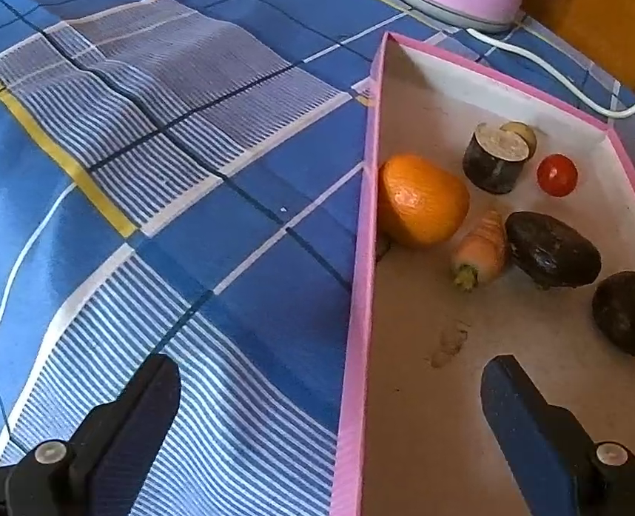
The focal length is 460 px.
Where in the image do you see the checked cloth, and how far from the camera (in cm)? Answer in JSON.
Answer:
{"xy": [96, 104], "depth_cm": 19.3}

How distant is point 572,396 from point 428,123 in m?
0.165

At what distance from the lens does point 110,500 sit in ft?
0.227

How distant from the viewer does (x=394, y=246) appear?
188mm

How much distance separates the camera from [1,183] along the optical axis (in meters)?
0.166

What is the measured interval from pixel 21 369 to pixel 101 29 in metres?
0.205

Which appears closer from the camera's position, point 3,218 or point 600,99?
point 3,218

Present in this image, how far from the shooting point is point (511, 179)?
0.221 m

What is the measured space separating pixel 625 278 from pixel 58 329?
0.251m

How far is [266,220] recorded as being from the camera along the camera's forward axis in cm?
18.0

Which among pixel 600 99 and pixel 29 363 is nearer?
pixel 29 363

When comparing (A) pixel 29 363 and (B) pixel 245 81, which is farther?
(B) pixel 245 81

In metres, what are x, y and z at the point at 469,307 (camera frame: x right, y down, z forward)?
(0.063, 0.021, 0.180)

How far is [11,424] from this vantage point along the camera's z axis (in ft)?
0.495

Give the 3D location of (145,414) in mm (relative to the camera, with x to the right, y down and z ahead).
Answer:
(-37, 34, 90)

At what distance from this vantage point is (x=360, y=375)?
12.6 cm

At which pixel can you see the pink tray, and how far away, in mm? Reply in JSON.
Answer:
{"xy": [359, 310], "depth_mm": 144}

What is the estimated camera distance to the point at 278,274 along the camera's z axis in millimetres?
168

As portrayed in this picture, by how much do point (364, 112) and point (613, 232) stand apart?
6.79 inches
